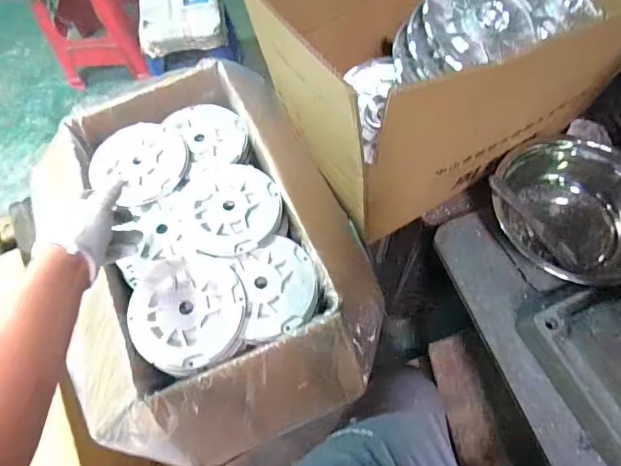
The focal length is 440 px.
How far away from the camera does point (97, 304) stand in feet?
1.782

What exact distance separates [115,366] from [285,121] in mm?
426

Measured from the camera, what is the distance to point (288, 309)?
0.544 m

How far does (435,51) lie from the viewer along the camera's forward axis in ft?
1.562

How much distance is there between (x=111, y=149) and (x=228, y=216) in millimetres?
210

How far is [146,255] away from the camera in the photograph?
574 millimetres

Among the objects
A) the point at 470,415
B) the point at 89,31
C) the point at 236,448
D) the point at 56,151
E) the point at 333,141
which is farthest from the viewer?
the point at 89,31

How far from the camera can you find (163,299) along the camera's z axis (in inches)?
21.16

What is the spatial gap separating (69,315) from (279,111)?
1.461 feet

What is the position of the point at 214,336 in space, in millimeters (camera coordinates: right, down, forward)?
(-114, 123, 523)

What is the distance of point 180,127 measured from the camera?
66.1 cm

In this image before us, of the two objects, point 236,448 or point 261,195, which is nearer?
point 236,448

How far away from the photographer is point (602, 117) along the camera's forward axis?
73.7cm

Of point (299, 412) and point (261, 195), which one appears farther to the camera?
point (261, 195)

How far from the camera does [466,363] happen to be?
862 millimetres

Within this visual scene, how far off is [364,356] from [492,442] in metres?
0.500

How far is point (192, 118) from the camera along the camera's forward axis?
26.63 inches

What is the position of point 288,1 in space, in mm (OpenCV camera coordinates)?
(-42, -445, 848)

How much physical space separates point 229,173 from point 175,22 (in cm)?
108.6

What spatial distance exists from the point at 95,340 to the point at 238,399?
0.194 m

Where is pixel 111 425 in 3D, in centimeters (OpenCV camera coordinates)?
(-23.0, 22.2, 50.7)

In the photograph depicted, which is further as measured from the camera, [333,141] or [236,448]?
[333,141]

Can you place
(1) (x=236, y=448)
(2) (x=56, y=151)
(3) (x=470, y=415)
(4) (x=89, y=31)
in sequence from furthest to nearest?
(4) (x=89, y=31) > (3) (x=470, y=415) > (2) (x=56, y=151) > (1) (x=236, y=448)
